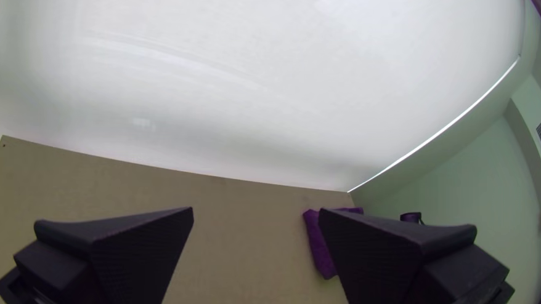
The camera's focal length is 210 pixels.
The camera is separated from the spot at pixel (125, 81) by 28.3 centimetres.
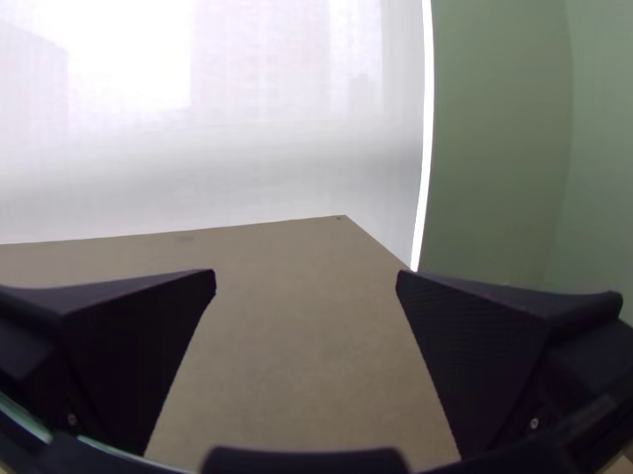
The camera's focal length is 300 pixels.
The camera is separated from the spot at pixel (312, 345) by 28.4 centimetres.
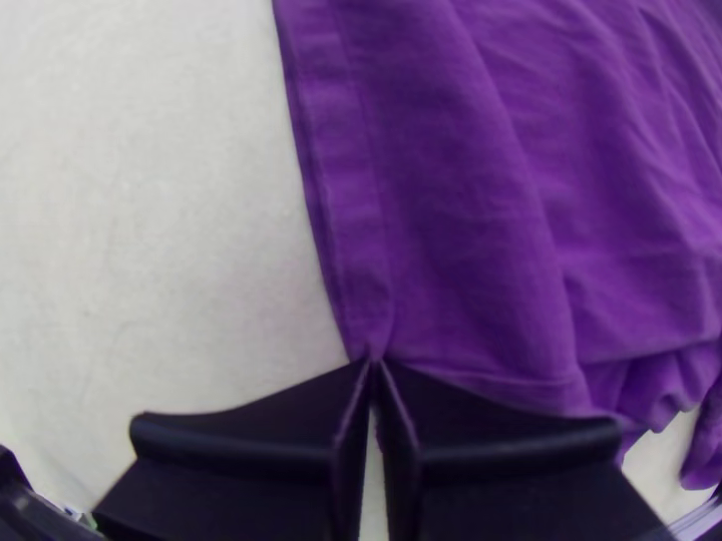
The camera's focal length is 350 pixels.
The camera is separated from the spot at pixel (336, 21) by 9.3 centimetres.
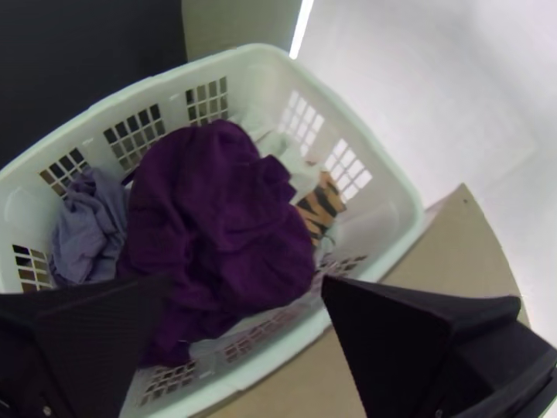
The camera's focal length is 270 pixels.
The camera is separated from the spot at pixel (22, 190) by 26.5 centimetres.
